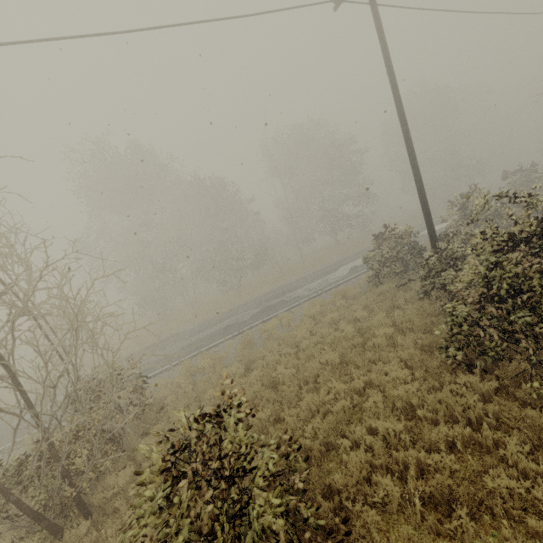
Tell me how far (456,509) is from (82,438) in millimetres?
7633

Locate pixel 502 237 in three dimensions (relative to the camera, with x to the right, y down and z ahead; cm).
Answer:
(485, -72, 570)

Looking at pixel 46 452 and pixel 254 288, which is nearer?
pixel 46 452

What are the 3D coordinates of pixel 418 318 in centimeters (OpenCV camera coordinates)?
(504, 161, 930)

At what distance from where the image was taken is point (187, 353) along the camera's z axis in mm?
14797

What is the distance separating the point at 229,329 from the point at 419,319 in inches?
411

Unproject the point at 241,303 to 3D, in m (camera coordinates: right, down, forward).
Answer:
(-2.51, 2.65, 22.59)

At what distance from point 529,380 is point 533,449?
1839 mm

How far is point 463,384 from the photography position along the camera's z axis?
6.34 metres

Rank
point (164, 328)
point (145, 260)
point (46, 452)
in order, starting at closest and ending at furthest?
point (46, 452) < point (164, 328) < point (145, 260)

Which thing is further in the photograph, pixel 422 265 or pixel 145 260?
pixel 145 260

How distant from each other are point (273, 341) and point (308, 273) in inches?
508

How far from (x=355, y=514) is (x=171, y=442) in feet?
10.0

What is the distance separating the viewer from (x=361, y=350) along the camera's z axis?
925 cm

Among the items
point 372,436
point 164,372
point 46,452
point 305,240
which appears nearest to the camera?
point 372,436

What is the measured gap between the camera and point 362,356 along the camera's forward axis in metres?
8.34

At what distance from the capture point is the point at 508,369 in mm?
5742

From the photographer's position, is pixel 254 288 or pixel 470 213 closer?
pixel 470 213

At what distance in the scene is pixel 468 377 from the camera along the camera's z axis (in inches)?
248

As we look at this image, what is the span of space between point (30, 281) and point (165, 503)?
6.35 m
